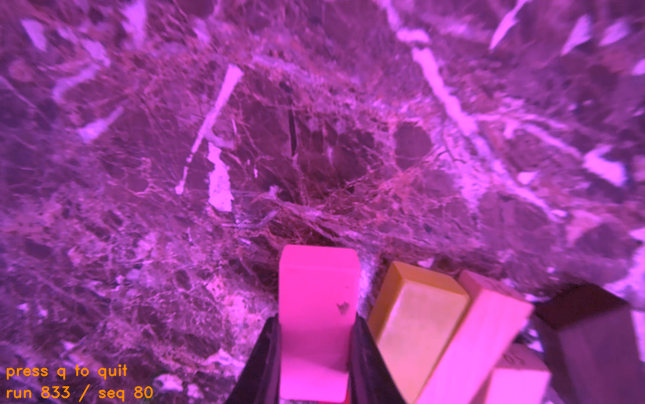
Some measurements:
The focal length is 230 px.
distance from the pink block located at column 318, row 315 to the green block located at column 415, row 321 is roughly 4.6 centimetres
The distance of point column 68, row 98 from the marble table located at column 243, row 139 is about 7.2 centimetres.
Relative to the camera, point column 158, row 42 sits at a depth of 8.5 centimetres.
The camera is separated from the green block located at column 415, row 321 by 9.7 centimetres.
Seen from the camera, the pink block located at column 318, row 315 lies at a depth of 8.3 centimetres.
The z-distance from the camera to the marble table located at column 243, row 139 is 9.3 centimetres.
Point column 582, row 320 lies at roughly 9.7 centimetres from the camera.
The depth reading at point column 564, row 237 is 10.1 centimetres.
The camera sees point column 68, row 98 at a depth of 9.1 centimetres.
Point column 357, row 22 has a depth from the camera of 8.2 centimetres.
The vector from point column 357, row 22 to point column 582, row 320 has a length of 14.8 centimetres.
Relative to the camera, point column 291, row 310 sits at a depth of 8.3 centimetres.
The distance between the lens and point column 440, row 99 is 8.8 centimetres.
